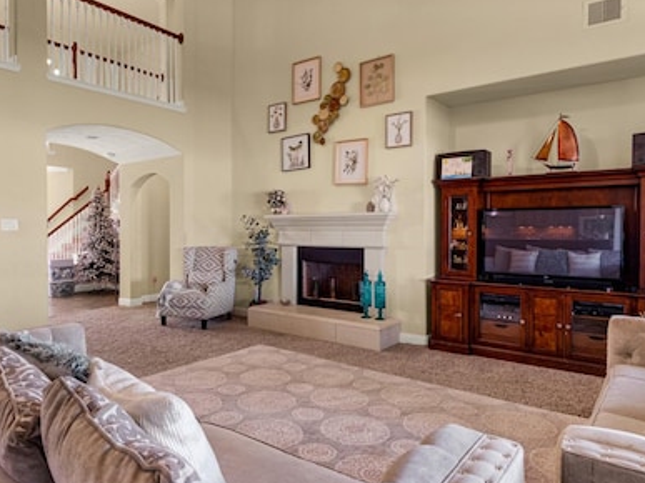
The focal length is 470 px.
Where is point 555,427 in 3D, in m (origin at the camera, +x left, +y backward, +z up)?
(-1.32, -2.94, -1.07)

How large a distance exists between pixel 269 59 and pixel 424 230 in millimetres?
2934

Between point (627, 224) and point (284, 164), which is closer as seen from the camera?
point (627, 224)

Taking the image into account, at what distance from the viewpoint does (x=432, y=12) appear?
15.4ft

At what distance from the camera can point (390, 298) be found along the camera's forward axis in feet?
16.6

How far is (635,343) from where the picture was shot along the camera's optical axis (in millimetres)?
2605

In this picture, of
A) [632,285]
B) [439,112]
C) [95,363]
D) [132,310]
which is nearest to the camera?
[95,363]

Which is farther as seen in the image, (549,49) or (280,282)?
(280,282)

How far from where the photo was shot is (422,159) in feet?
15.6

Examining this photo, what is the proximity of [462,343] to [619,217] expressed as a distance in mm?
1631

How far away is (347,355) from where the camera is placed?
4344 millimetres

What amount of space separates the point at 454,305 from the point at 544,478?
94.2 inches

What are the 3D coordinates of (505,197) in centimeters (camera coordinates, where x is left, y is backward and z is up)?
(-164, -456, 40)

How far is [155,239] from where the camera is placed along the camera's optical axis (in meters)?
7.40

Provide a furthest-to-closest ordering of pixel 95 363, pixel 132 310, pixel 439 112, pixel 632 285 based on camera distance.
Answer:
1. pixel 132 310
2. pixel 439 112
3. pixel 632 285
4. pixel 95 363

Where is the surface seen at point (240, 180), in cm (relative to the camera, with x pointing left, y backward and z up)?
(111, -621, 81)

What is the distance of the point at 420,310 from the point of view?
4.90 metres

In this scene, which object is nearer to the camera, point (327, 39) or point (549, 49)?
point (549, 49)

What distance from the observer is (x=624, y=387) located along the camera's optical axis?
2.19 metres

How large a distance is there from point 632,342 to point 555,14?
285 centimetres

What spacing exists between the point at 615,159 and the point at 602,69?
79 cm

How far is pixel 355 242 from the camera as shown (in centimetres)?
513

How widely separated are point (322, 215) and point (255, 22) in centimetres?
279
